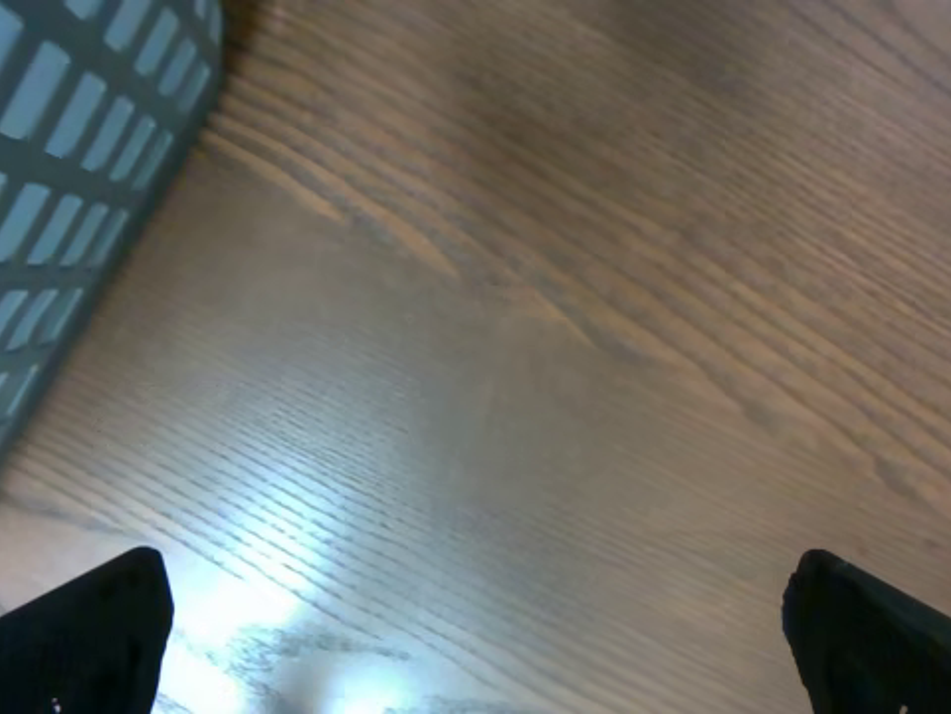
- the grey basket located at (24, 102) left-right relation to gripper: left
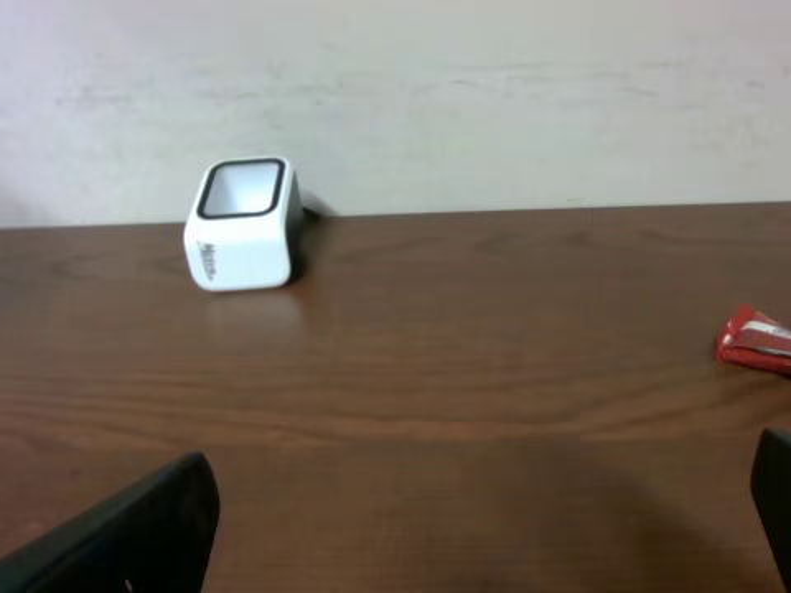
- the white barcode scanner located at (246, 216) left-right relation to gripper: left
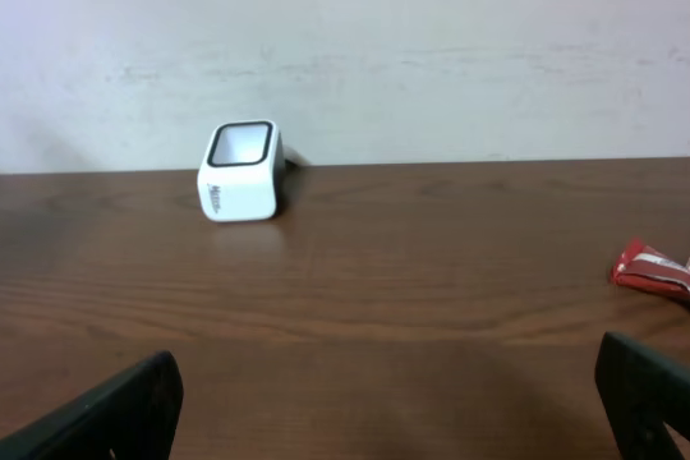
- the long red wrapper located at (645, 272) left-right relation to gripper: right
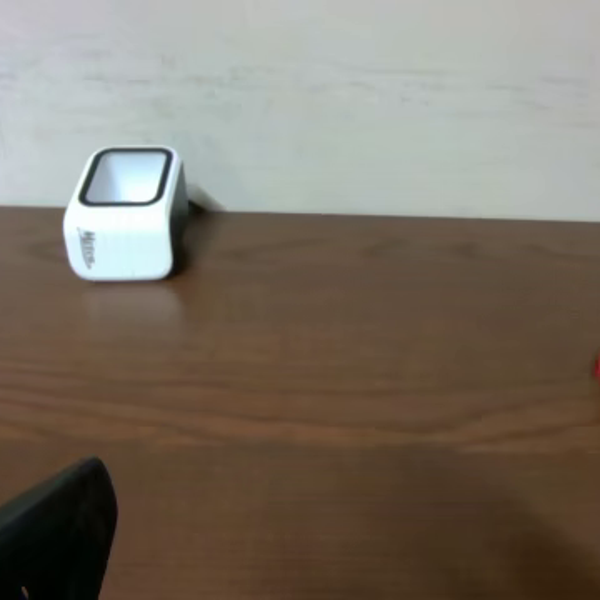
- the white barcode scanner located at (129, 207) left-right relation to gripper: left
